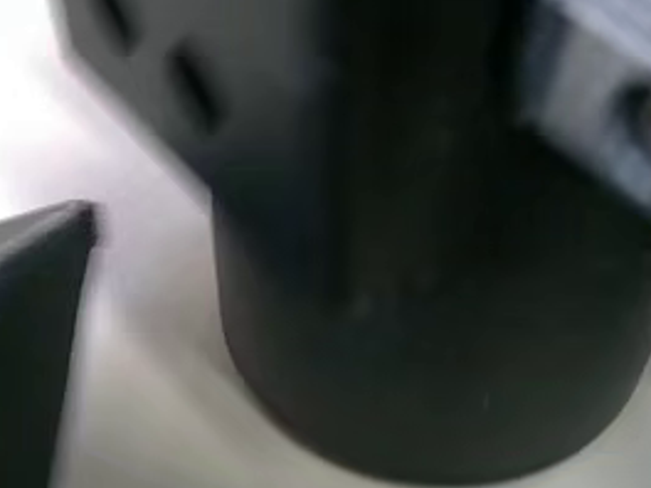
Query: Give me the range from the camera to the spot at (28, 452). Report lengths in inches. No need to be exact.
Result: Approximately 3 in.
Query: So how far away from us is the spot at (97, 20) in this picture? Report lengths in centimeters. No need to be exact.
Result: Approximately 7 cm.
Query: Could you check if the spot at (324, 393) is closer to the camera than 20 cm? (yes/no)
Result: Yes.
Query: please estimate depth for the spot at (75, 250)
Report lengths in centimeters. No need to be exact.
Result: Approximately 10 cm.
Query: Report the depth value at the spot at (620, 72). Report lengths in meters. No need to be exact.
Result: Approximately 0.05 m.
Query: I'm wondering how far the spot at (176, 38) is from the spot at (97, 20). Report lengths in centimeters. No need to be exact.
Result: Approximately 1 cm.
